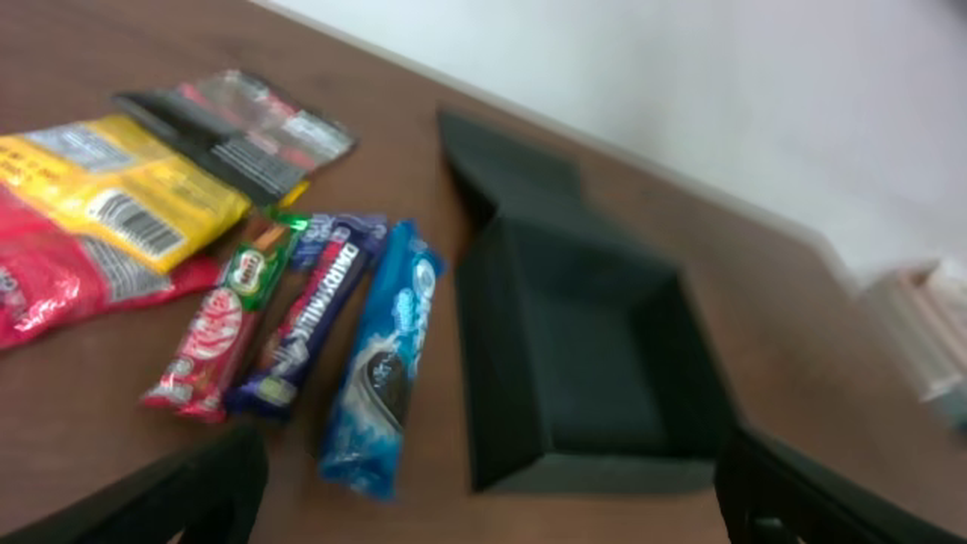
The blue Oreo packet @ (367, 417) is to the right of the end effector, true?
no
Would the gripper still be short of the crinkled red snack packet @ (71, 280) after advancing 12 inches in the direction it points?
no
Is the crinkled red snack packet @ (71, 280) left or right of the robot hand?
left
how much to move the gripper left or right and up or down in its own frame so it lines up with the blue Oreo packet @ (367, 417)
left: 2.5 inches and down: 4.4 inches
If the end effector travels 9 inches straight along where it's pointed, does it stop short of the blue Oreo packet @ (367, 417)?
no
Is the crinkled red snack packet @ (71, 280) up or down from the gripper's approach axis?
down
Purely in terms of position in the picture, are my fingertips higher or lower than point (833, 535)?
higher
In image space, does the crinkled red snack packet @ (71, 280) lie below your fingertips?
no
